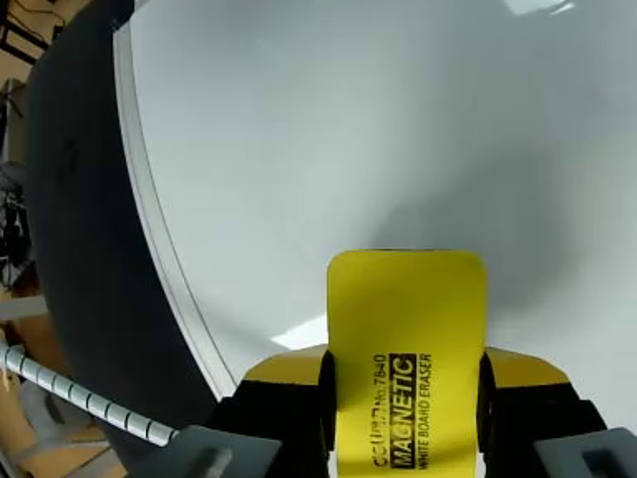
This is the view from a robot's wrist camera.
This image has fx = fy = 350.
### distance camera pixel column 525, row 2
I need it in centimetres. Round it. Spell it out.
fourteen centimetres

### Pixel column 599, row 346 is how far from the camera? I need it in centimetres. Round it. Spell it out.
thirteen centimetres

### Distance to pixel column 148, row 45 exceeds distance to pixel column 598, row 281 by how much? I need it in centimetres. Round it. Spell it out.
six centimetres

### Give me the range from the camera to pixel column 362, row 117. I need it in centimetres. Round it. Spell it out.
sixteen centimetres

### Estimate how far from the lens pixel column 520, row 379 is. I need it in centimetres. Round it. Spell it out.
eight centimetres

### Find the depth of pixel column 340, row 95. I need it in centimetres. Round it. Spell it out.
sixteen centimetres

### Determine the distance from pixel column 599, row 346 to pixel column 148, row 45. I need it in centimetres. Round it. Spell it out.
thirty-three centimetres

### If you stretched a string from pixel column 362, row 117 straight to pixel column 525, row 2, how long would it be? I need it in centimetres. Round it. Spell it out.
twelve centimetres

